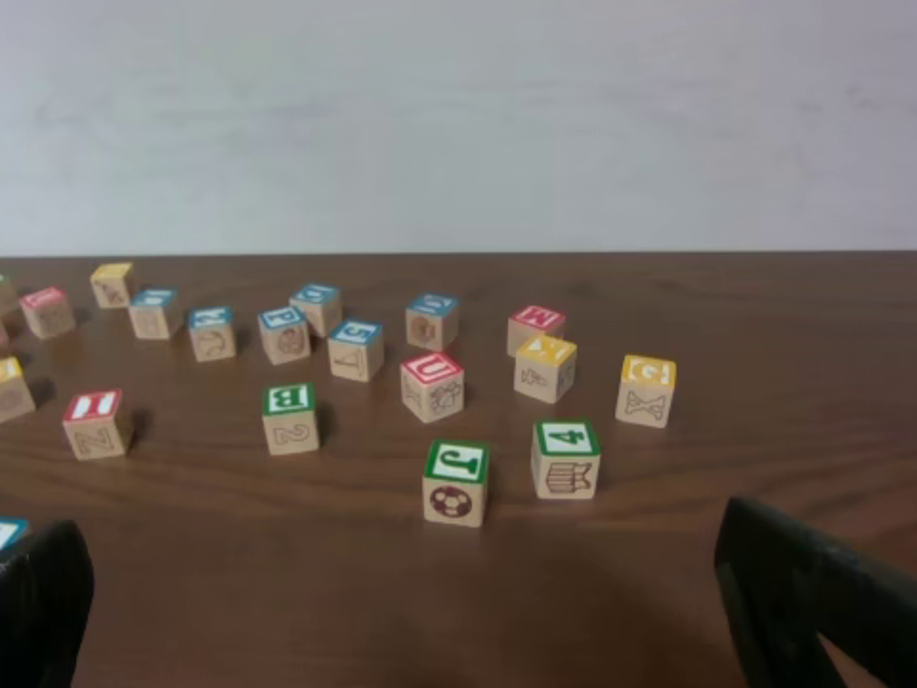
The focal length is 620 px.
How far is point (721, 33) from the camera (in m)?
0.504
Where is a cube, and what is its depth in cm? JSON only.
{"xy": [459, 459], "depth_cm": 31.8}
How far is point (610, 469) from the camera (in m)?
0.349
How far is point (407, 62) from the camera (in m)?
0.539
